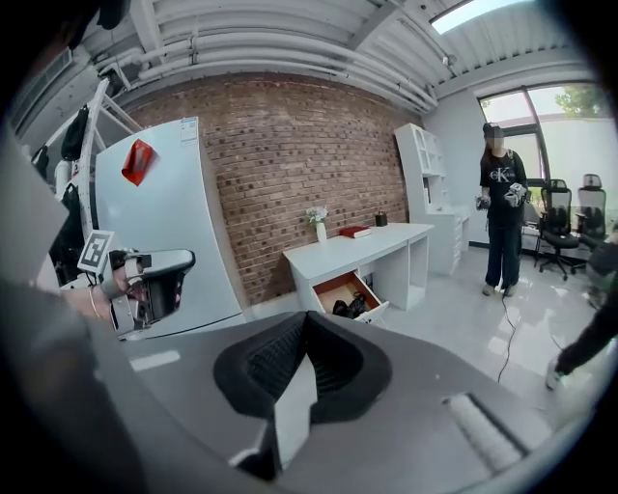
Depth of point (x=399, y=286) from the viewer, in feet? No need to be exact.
~4ft.
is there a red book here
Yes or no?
Yes.
